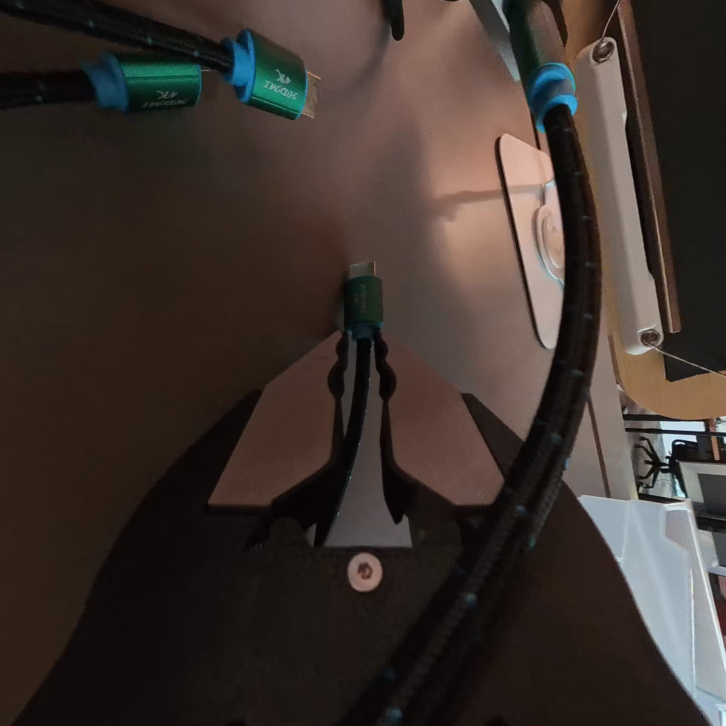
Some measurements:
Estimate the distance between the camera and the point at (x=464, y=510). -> 6.3 cm
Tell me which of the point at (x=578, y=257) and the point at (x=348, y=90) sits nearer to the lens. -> the point at (x=578, y=257)
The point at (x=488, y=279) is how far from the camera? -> 26.3 cm
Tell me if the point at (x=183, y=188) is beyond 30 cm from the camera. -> no
